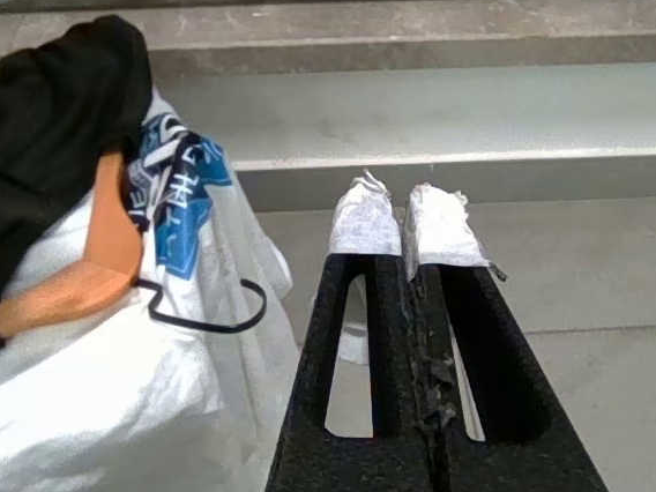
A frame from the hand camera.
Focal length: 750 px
Tell me how far into the scene the surface at (98, 285) sits, measured from the camera. Tell me briefly.
Depth: 47.9 centimeters.
Please tell me the depth of the surface at (92, 392) as seen from the camera. Tell me briefly.
Depth: 44.6 centimeters.
Tell me the distance from the camera to the surface at (143, 345). Tell me briefly.
It's roughly 45.8 centimeters from the lens.
Depth estimate for the surface at (347, 405), please. Tell me briefly.
It's roughly 81.6 centimeters from the lens.
Measure the surface at (98, 285) to the surface at (92, 392), straight line. Tell me briefly.
~7.0 centimeters
What is the distance between the camera and the surface at (590, 358)? Tell me briefly.
That's 84.4 centimeters.
How far does the camera sit from the surface at (15, 43)? Tell me briefly.
Somewhere near 85.5 centimeters.
